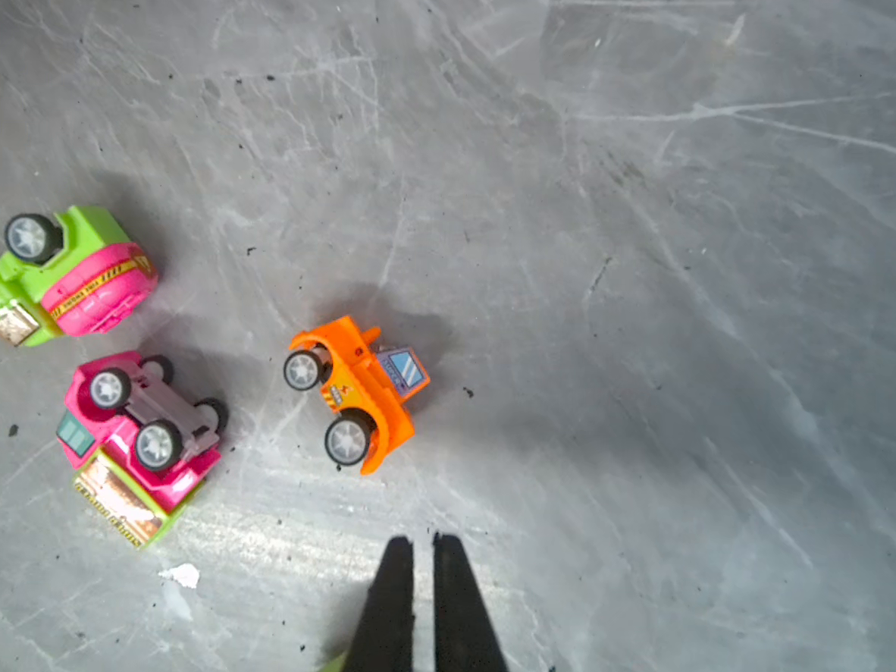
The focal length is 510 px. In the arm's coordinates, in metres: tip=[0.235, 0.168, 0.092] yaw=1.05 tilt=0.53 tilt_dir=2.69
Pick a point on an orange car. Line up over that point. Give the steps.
Orange car: at (357, 389)
Going straight down, the gripper lands at: (426, 443)
Offset right in the image ≈ -0.019 m
Offset up in the image ≈ 0.021 m
Image right, in the arm's axes = (cos(yaw), sin(yaw)) = (cos(1.05), sin(1.05)) = (0.498, 0.867)
Image up, in the arm's axes = (-sin(yaw), cos(yaw)) = (-0.867, 0.498)
Move = offset right × image right + offset up × image up = -0.019 × (0.498, 0.867) + 0.021 × (-0.867, 0.498) = (-0.028, -0.006) m
New position = tip + move = (0.235, 0.168) + (-0.028, -0.006) = (0.207, 0.162) m
Distance to move = √((-0.028)² + (-0.006)²) = 0.029 m
Lined up already (within 0.02 m)? 0.029 ≥ 0.02, so no
